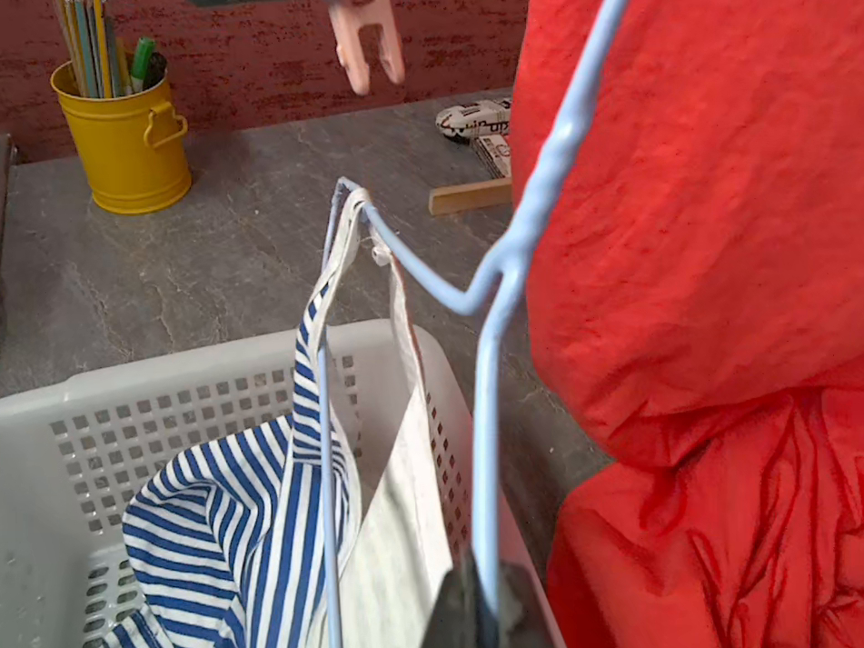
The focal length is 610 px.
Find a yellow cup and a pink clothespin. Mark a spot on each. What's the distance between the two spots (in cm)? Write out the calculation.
Yellow cup: at (127, 134), depth ≈ 55.0 cm
Pink clothespin: at (352, 13), depth ≈ 21.6 cm
Offset in the image plane ≈ 27.1 cm
Depth offset = 55.0 − 21.6 = 33.4 cm
Straight-line distance = √(offset in the image plane² + depth offset²) = √(27.1² + 33.4²) = 43.0 cm
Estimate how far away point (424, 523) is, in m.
0.213
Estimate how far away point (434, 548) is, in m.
0.204
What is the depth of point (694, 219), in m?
0.269
